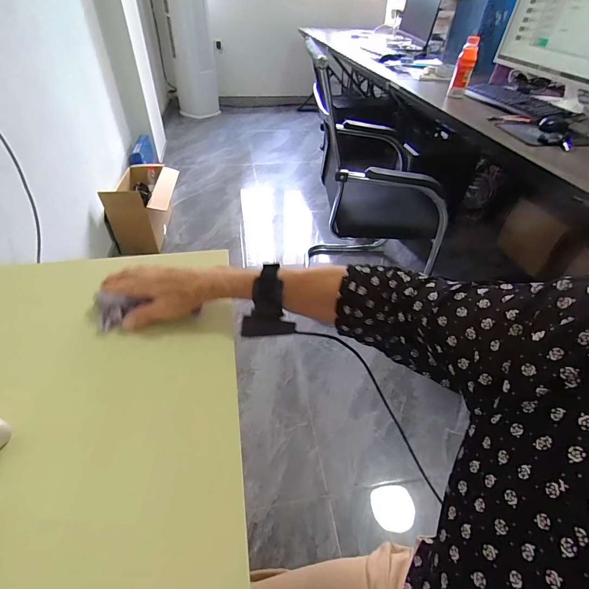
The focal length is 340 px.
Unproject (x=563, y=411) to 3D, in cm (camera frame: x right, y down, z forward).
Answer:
(16.8, 7.3, 21.2)

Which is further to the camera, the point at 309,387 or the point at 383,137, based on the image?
the point at 383,137

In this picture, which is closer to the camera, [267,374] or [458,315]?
[458,315]

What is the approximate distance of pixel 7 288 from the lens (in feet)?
1.57

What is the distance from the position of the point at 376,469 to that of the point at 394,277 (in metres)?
0.87

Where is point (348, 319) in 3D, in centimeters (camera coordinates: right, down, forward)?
(6.4, 3.0, 40.7)

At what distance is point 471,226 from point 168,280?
6.835 ft

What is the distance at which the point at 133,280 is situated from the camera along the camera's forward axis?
1.419 ft

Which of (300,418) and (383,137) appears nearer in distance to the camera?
(300,418)

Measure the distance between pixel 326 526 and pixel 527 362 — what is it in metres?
0.91

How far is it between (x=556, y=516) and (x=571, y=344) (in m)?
0.10

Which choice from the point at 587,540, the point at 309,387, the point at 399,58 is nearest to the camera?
the point at 587,540

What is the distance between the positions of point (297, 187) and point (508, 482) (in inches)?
96.99

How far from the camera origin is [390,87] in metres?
1.66

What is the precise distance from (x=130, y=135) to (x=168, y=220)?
2.414 ft

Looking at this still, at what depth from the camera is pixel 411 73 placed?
5.469 ft

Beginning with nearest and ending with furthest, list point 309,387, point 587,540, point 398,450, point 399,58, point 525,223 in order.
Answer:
point 587,540 → point 398,450 → point 309,387 → point 525,223 → point 399,58

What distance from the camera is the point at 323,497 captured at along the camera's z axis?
977 millimetres

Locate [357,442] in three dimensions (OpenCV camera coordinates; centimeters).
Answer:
(20.3, 47.5, 109.5)

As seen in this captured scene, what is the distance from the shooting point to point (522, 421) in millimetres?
236

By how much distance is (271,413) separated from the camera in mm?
1163

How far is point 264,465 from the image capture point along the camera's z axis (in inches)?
41.07

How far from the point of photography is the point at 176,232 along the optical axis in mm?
2042
